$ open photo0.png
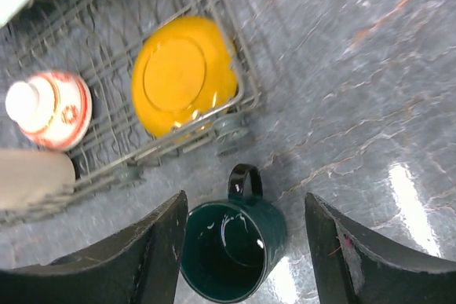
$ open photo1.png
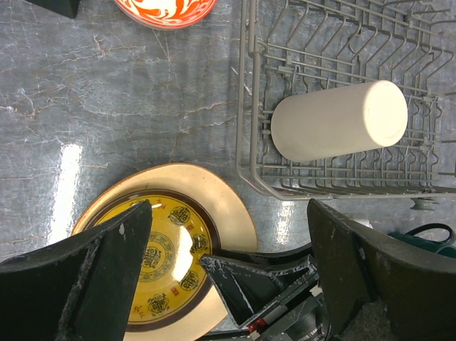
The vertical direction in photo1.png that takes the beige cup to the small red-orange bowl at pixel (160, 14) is up.
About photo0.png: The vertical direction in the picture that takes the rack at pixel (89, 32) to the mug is down.
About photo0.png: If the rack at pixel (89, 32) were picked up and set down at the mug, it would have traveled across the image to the right.
